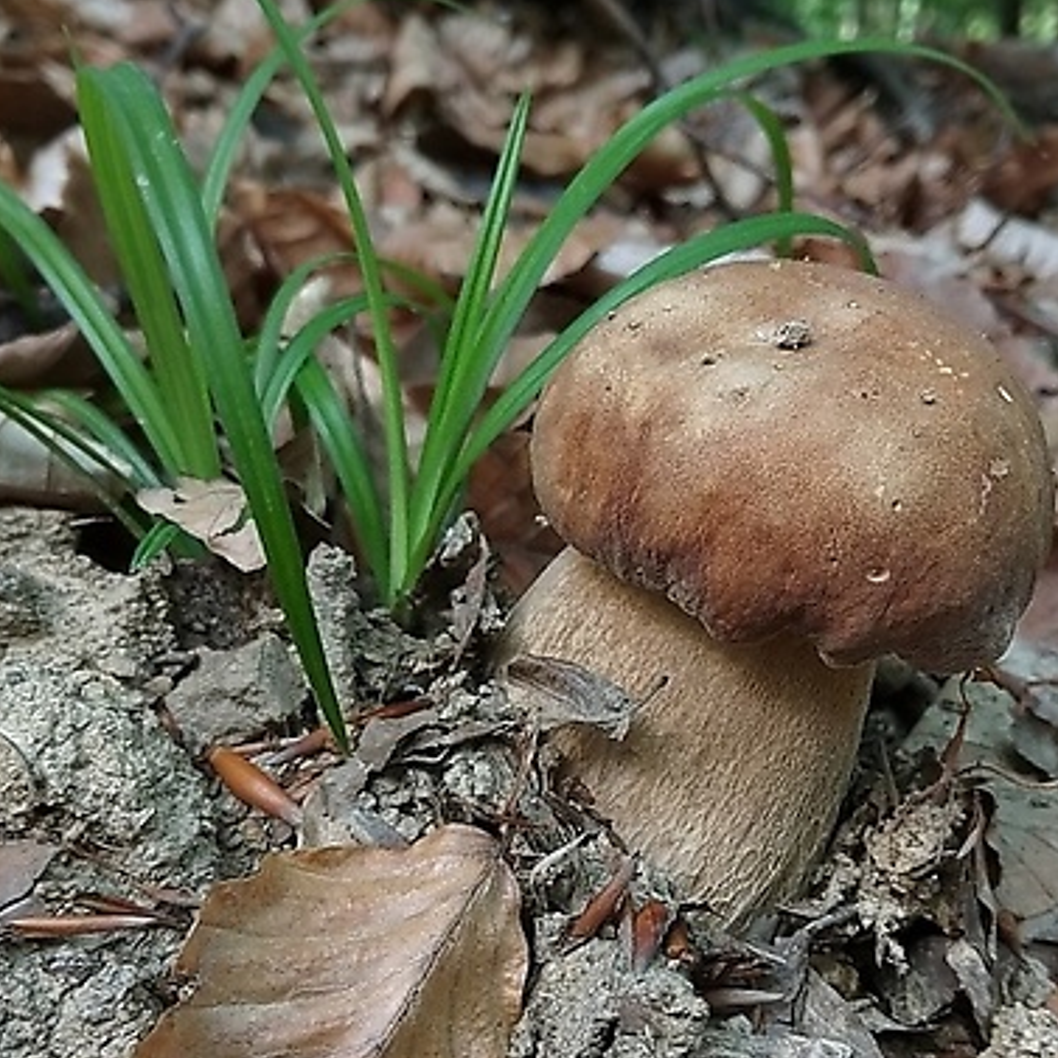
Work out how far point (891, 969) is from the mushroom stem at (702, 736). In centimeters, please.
Around 4.5 centimeters.
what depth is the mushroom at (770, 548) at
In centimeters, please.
I'd estimate 27.1 centimeters.
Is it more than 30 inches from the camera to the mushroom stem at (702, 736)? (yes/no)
No.
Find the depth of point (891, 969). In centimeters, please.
Maybe 31.0 centimeters.
